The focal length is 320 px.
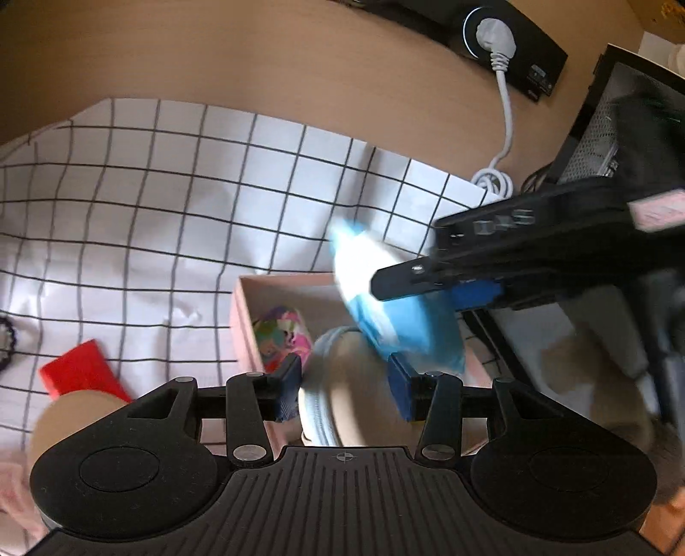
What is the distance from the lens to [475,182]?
353 millimetres

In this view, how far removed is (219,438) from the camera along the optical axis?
21.1cm

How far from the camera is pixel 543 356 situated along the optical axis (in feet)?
1.026

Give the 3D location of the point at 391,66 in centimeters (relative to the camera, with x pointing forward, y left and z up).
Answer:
(25.2, -4.6, 20.9)

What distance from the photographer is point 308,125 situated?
0.272 metres

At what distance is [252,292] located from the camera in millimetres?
261

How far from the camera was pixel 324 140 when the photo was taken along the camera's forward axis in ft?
0.903

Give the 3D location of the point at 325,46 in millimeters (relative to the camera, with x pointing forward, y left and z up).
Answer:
(225, 17, 212)

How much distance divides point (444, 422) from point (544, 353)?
32.2 cm

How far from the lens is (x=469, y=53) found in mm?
226

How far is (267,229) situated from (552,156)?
396mm

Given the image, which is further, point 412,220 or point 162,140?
point 412,220

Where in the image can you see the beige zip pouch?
(342, 385)

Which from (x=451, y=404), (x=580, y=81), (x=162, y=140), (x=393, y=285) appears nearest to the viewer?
(x=451, y=404)

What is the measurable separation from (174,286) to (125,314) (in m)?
0.055

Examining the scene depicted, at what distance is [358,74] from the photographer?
0.824 ft

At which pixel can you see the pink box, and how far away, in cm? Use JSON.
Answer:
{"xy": [246, 324], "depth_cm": 23.3}

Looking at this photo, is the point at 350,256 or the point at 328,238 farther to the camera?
the point at 328,238

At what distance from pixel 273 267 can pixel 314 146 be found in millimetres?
124
